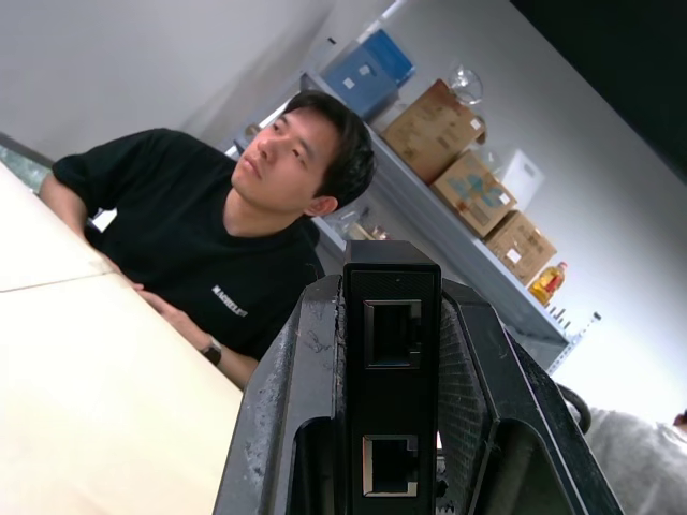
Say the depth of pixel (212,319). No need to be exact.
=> Approximately 82 cm
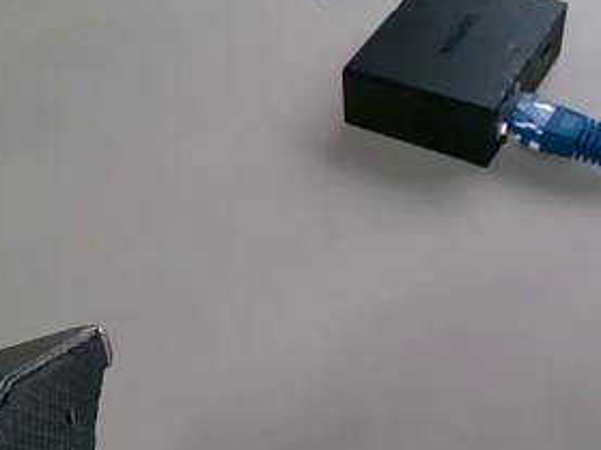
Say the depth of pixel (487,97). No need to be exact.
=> Approximately 22 cm
